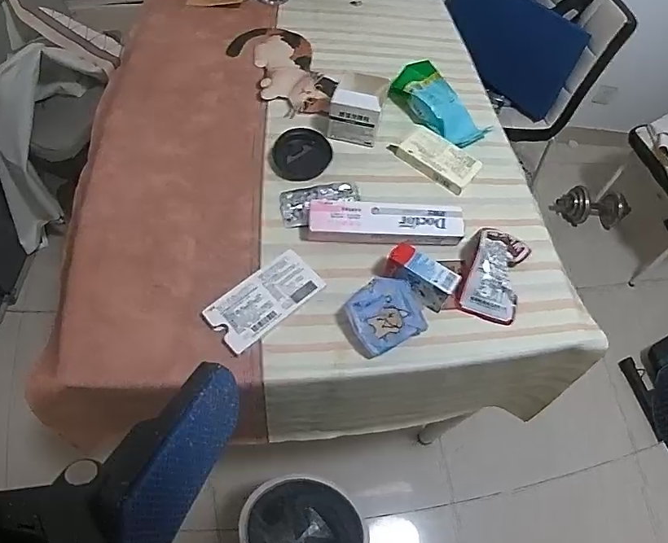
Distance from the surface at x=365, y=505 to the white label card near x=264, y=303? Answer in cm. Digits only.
75.3

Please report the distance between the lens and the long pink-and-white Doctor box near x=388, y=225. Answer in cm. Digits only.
65.3

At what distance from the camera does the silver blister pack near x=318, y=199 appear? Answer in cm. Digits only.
68.8

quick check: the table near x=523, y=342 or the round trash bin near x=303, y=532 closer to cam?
table

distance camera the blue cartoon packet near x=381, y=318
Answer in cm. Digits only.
57.6

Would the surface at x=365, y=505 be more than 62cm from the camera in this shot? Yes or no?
Yes.

